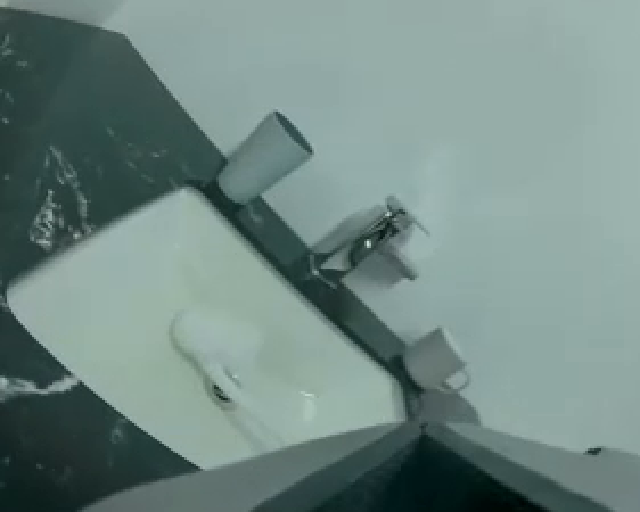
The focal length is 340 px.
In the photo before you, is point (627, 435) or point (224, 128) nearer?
point (224, 128)

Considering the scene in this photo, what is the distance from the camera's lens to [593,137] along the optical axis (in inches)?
18.83

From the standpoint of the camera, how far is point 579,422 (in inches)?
29.84

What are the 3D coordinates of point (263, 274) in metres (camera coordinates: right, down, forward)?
(-0.082, 0.026, 0.508)

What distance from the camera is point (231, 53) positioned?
0.529m

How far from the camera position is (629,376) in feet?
2.216

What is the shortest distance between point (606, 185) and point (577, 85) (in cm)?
21.0

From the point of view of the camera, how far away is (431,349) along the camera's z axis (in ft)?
1.871

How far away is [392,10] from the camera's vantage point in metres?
0.464

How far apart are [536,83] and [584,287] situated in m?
0.451

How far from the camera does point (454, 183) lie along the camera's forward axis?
558 mm

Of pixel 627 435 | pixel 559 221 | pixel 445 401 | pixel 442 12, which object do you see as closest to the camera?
pixel 442 12

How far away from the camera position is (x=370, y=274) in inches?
25.64

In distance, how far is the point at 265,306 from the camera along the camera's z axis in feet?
1.572

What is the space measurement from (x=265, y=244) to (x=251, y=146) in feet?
0.473

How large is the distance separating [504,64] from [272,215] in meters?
0.469

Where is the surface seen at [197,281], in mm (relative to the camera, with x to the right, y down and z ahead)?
(-145, 29, 414)

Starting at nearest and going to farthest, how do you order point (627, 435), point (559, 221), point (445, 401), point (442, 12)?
point (442, 12)
point (559, 221)
point (445, 401)
point (627, 435)

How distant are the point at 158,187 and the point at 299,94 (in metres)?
0.264

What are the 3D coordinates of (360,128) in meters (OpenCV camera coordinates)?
(0.061, -0.210, 0.547)

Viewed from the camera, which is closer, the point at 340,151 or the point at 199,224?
the point at 199,224

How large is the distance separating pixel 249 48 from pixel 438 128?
33.5 centimetres

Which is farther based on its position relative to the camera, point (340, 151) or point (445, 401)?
point (445, 401)
